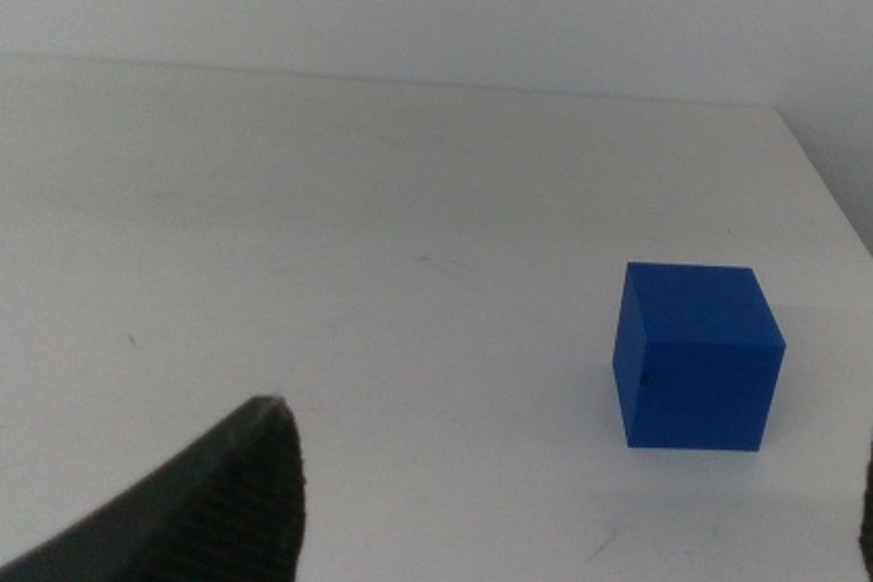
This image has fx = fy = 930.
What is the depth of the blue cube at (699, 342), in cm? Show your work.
Actual size ≈ 6.8 cm
Edges: (695, 448), (703, 266)
Size in the image = √((703 - 695)² + (448 - 266)²) = 182 px
Distance = focal length · actual size / size in the image = 930 · 6.8 / 182 = 34.7 cm
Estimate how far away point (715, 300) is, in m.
0.34
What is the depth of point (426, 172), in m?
0.53
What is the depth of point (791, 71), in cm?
64.0
